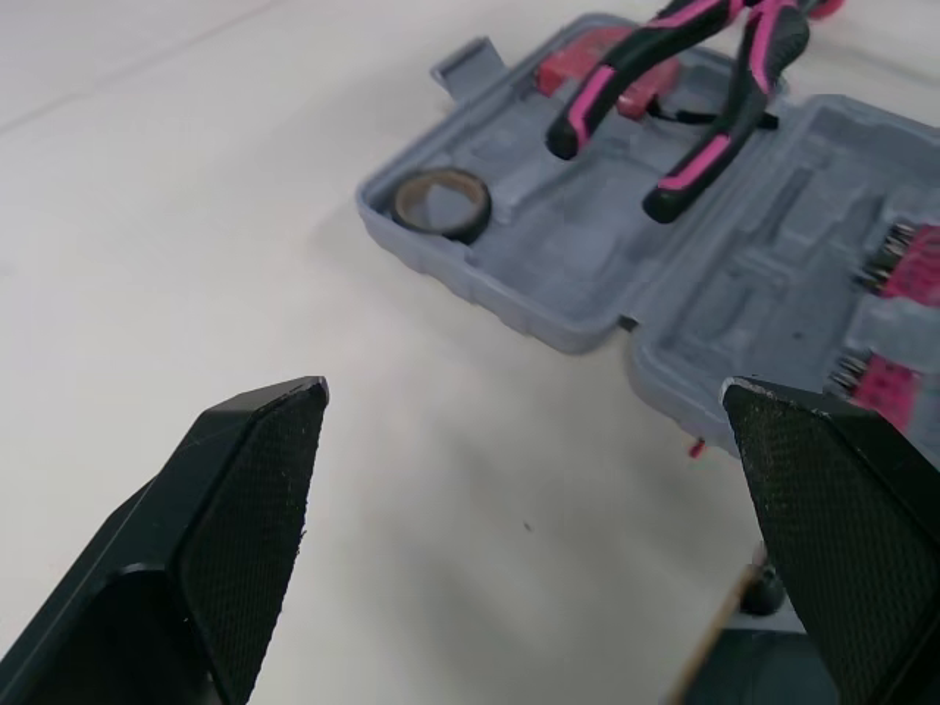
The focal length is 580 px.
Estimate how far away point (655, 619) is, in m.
0.167
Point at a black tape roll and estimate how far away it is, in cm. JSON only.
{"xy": [413, 190], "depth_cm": 25.5}
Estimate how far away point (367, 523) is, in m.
0.181
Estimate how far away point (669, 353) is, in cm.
20.7
